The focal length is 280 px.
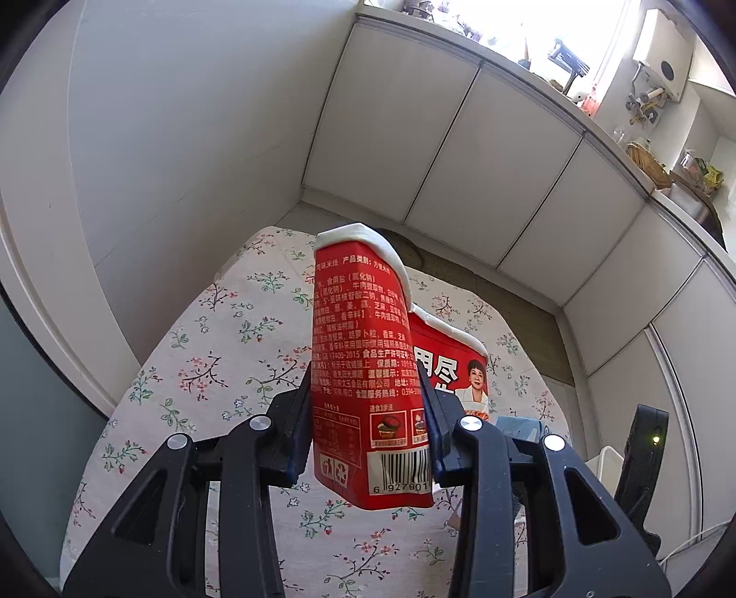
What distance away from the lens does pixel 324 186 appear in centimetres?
94.0

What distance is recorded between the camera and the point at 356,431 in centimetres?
7.6

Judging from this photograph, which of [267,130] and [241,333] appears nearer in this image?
[241,333]

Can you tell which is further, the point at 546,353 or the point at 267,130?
the point at 546,353

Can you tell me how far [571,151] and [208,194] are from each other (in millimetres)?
1015

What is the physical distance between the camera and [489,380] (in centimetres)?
37.5

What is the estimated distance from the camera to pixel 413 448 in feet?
0.24

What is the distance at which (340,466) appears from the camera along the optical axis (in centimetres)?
7.6

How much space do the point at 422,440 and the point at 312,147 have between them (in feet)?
3.19

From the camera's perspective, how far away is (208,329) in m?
0.29

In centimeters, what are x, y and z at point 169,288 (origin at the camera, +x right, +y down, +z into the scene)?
(-37.0, -2.4, 43.2)

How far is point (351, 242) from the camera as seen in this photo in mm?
94

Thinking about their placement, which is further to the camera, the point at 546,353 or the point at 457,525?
the point at 546,353

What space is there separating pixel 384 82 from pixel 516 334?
0.94 metres

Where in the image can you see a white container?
(610, 465)

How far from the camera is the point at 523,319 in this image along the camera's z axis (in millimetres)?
998

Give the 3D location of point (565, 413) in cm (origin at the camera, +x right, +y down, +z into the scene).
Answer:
(67.0, 38.2, 73.4)

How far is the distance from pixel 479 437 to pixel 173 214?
1.623 ft

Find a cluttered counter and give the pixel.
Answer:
(644, 161)

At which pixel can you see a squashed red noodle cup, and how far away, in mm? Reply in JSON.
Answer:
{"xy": [364, 368], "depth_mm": 81}
